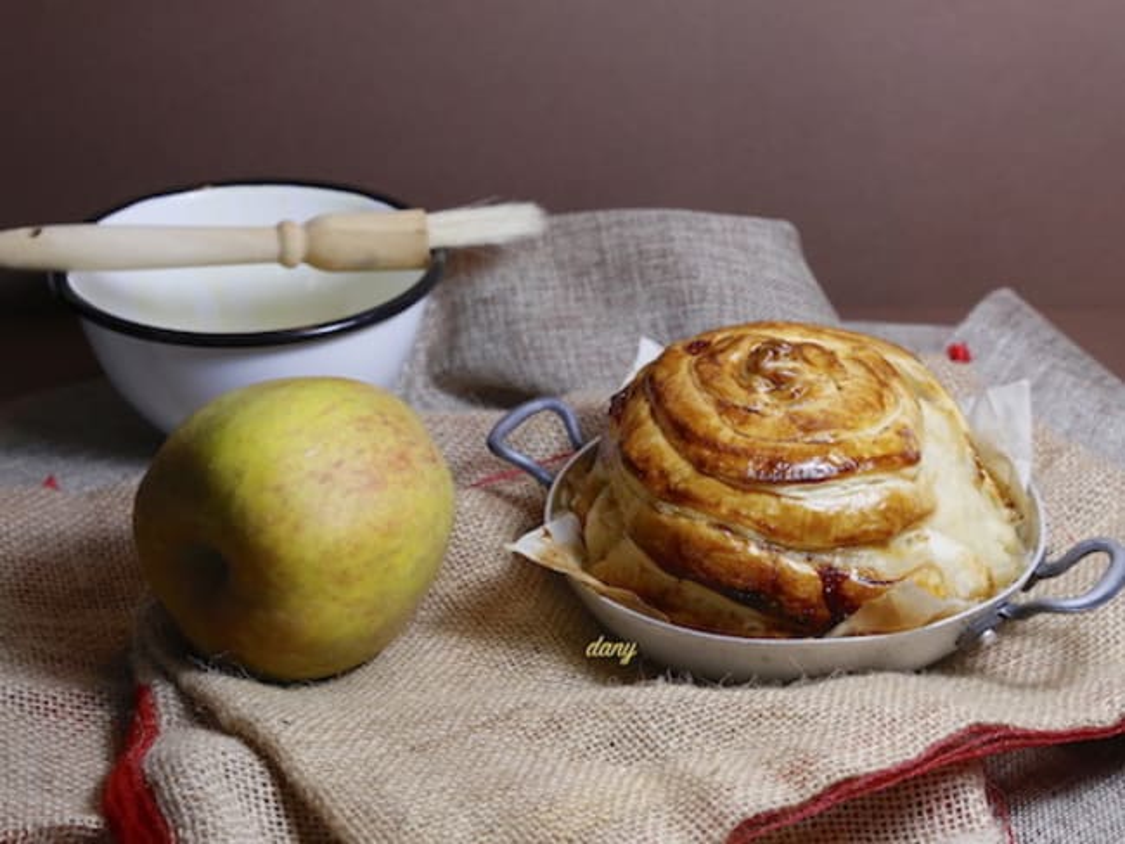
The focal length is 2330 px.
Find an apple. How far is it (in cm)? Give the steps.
Position in the image: (293, 526)
Edge pixels: (154, 595), (438, 450)
Span in the image = √((438 - 154)² + (595 - 450)²) = 319 px
Real span ≈ 8.5 cm
Depth = focal length · real span / span in the image = 2330 · 8.5 / 319 = 62.1 cm
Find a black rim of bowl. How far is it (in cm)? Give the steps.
Position in the image: (258, 334)
Edge pixels: (61, 296), (442, 268)
Span in the image = √((442 - 61)² + (296 - 268)²) = 382 px
Real span ≈ 12.1 cm
Depth = focal length · real span / span in the image = 2330 · 12.1 / 382 = 73.8 cm
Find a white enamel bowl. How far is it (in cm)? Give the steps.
Position in the image: (244, 305)
Edge pixels: (82, 322), (431, 287)
Span in the image = √((431 - 82)² + (322 - 287)²) = 351 px
Real span ≈ 11.5 cm
Depth = focal length · real span / span in the image = 2330 · 11.5 / 351 = 76.3 cm
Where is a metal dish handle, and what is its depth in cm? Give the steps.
Position in the image: (518, 421)
Edge pixels: (497, 455), (573, 410)
Span in the image = √((573 - 497)² + (455 - 410)²) = 88 px
Real span ≈ 2.7 cm
Depth = focal length · real span / span in the image = 2330 · 2.7 / 88 = 71.5 cm
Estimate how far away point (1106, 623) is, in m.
0.647
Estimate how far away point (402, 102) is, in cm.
93.2
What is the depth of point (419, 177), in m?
0.952
